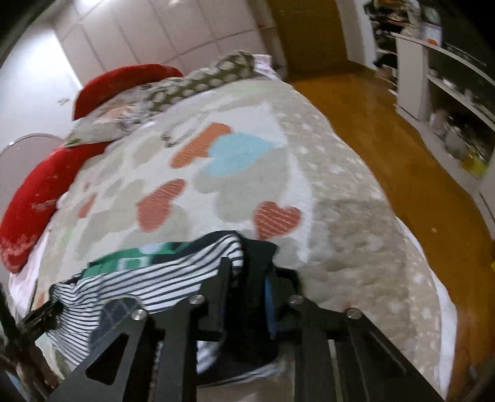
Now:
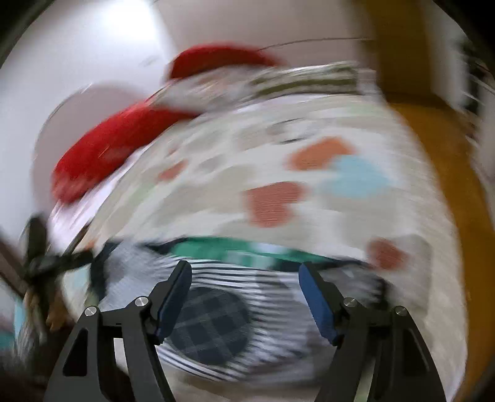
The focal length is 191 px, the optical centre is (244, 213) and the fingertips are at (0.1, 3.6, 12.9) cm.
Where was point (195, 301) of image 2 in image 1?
[107, 315]
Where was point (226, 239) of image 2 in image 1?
[122, 251]
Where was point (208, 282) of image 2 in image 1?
[109, 295]
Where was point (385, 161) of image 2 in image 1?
[266, 127]
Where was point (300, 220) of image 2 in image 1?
[184, 211]
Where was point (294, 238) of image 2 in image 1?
[179, 231]
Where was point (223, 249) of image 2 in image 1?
[115, 261]
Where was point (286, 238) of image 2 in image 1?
[171, 234]
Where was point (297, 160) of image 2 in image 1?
[181, 157]
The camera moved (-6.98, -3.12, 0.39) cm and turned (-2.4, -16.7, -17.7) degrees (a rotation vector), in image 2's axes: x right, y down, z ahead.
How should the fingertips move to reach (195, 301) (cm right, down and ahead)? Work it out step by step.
In image 1: (107, 315)
Lens distortion: too large to triangulate
Estimated depth ≈ 19.3 cm
Right of the camera ≈ -5.5 cm
Down from the camera ≈ 10.0 cm
From the fingertips = (right, down, depth) - fingertips = (-5.5, 10.0, 19.3) - (0.1, 3.6, 12.9) = (-5.6, 6.4, 6.4) cm
Would the fingertips close on that exact spot? no
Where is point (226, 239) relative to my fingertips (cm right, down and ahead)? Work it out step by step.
In image 1: (122, 251)
Lens distortion: too large to triangulate
Estimated depth ≈ 23.8 cm
Right of the camera = (x - centre x) × depth / focal length = (226 - 244) × 23.8 / 191 = -2.2 cm
Down from the camera = (y - centre y) × depth / focal length = (239 - 213) × 23.8 / 191 = 3.2 cm
From the fingertips = (right, down, depth) - fingertips = (-2.2, 3.2, 23.8) - (0.1, 3.6, 12.9) = (-2.3, -0.4, 10.9) cm
Would the fingertips close on that exact spot? no
